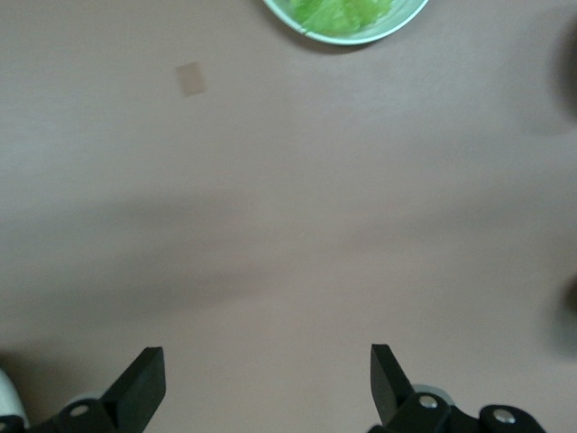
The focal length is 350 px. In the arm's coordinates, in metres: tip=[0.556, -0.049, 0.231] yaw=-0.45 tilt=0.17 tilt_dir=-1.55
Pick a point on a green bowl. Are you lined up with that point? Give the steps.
Green bowl: pixel (398, 17)
Going straight down, the gripper lands at: (265, 226)
Offset right in the image ≈ 0.137 m
Offset up in the image ≈ 0.208 m
Image right, in the arm's axes = (cos(yaw), sin(yaw)) = (cos(-0.45), sin(-0.45)) = (0.900, -0.435)
Image up, in the arm's axes = (-sin(yaw), cos(yaw)) = (0.435, 0.900)
Move = offset right × image right + offset up × image up = 0.137 × (0.900, -0.435) + 0.208 × (0.435, 0.900) = (0.214, 0.128) m
New position = tip + move = (0.556, -0.049) + (0.214, 0.128) = (0.770, 0.079) m
Distance to move = √(0.214² + 0.128²) = 0.249 m
Lined up (within 0.02 m)? 0.249 ≥ 0.02, so no
